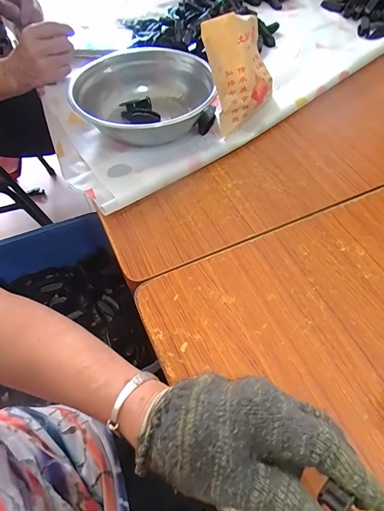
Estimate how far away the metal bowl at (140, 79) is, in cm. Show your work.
Opposite edges: (67, 96), (216, 96)
Actual span ≈ 21.9 cm
Span in pixels = 216 − 67 = 149 px
Focal length ≈ 330 px
Distance = focal length × actual span / span in pixels = 330 × 21.9 / 149 = 48.5 cm
